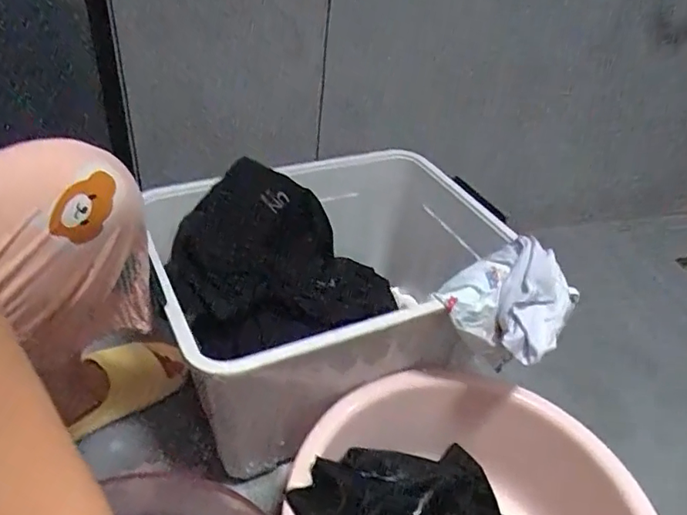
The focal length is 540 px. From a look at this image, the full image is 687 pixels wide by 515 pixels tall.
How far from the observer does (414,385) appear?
0.69 metres

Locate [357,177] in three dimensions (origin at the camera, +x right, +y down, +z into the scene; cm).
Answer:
(2.2, -12.9, 87.3)

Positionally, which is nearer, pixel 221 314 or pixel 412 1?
pixel 412 1

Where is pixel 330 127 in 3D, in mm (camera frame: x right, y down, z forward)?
(-25, -244, 1016)

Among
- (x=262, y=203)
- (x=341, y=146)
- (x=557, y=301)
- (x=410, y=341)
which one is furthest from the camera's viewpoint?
(x=341, y=146)

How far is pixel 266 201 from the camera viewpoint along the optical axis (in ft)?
2.49

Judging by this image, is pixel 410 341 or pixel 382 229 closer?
pixel 410 341

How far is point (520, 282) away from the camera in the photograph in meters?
0.60

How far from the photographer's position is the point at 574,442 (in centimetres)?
64.0

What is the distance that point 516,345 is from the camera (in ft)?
1.92

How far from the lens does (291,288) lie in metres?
0.80

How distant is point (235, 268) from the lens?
0.77 meters

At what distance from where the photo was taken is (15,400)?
0.894 ft

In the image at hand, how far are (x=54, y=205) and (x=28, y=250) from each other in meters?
0.04

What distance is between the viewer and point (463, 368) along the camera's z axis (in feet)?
2.29

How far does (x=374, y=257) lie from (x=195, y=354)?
1.636 feet

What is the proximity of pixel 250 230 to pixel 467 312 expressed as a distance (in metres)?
0.33

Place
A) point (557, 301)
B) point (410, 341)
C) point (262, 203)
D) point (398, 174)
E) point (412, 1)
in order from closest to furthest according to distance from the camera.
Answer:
point (412, 1) → point (557, 301) → point (410, 341) → point (262, 203) → point (398, 174)

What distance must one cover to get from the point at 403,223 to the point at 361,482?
1.440 feet

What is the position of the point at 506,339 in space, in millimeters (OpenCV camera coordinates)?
(176, 89, 584)

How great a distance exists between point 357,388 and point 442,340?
0.12m

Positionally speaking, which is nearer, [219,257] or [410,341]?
[410,341]

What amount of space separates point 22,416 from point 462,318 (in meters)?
0.44
